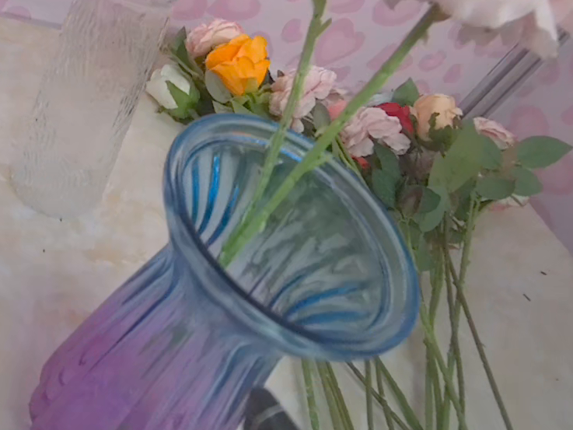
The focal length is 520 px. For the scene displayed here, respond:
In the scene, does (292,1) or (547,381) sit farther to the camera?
(292,1)

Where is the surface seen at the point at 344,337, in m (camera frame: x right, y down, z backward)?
(0.015, 0.035, -0.193)

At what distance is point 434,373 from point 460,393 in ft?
0.070

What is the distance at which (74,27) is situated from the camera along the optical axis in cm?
31.1

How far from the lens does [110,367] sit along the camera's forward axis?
0.799ft

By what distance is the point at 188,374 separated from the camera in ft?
0.747

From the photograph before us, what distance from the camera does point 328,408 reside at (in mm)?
463

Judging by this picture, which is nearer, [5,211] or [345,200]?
[345,200]

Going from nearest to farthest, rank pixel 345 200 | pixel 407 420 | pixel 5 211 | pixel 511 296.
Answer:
pixel 345 200 → pixel 5 211 → pixel 407 420 → pixel 511 296

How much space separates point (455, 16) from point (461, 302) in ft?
1.425

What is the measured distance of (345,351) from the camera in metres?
0.187

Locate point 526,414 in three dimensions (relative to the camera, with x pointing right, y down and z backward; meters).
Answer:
(0.190, 0.154, -0.593)

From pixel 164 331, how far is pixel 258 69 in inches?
14.89

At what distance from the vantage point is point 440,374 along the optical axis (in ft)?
1.801

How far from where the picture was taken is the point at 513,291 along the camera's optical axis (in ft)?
2.347

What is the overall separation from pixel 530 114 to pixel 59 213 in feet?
2.540

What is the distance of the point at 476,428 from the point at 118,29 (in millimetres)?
433

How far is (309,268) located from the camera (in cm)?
24.5

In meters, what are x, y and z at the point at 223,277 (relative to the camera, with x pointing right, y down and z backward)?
(-0.021, 0.018, -0.173)

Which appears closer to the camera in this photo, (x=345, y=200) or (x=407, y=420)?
(x=345, y=200)

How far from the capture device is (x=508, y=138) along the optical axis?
74.7cm

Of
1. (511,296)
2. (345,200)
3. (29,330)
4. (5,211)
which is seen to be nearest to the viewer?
(345,200)

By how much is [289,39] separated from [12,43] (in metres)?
0.394
